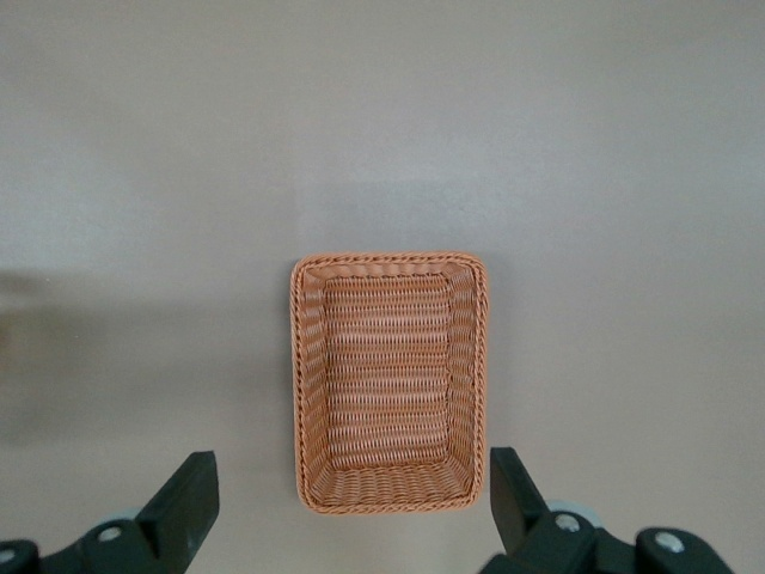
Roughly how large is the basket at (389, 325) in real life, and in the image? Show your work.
Real size ~ 34.0 cm
Edges: (389, 254), (389, 512)
Size in the image = 512 - 254 = 258 px
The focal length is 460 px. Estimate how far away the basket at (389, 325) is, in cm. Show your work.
Depth = focal length * real size / size in the image = 460 * 34.0 / 258 = 60.6 cm
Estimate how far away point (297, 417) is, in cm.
58.0
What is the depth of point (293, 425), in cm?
64.0
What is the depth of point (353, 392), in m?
0.639
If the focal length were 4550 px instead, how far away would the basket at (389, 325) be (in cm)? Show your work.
Depth = focal length * real size / size in the image = 4550 * 34.0 / 258 = 599.6 cm
